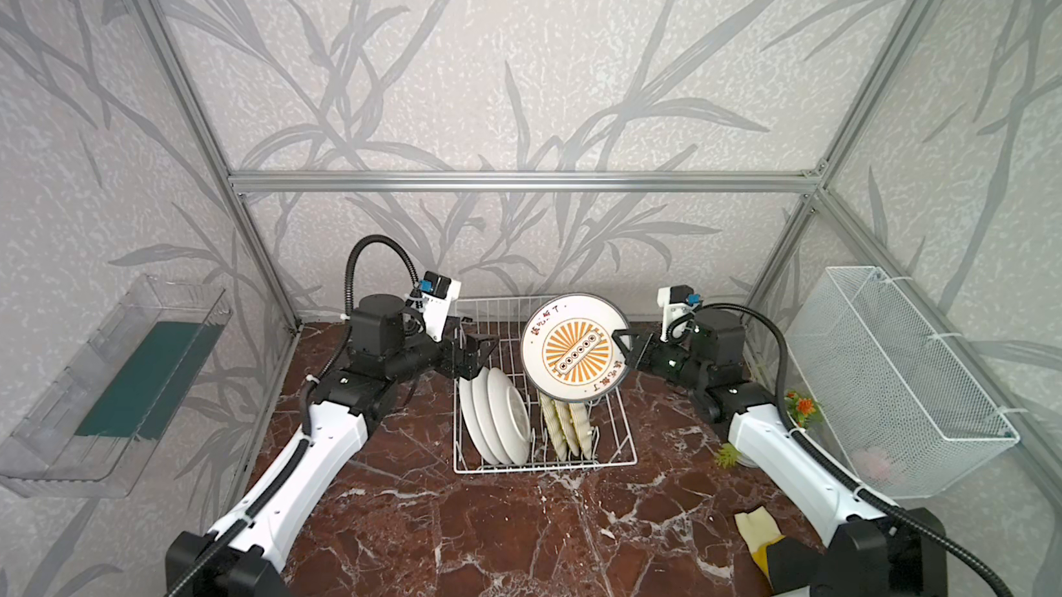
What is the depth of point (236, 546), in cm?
42.1
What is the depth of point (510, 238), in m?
1.10
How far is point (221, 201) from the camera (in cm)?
97.3
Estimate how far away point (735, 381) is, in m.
0.65
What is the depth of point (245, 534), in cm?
42.8
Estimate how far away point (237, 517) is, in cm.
42.9
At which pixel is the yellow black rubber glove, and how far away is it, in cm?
(769, 546), 85.0 cm
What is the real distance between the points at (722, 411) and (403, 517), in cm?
60.0
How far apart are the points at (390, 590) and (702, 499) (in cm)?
61.1
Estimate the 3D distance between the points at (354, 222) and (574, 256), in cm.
51.3
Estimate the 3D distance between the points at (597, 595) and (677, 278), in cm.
77.0
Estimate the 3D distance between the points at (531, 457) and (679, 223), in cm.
61.7
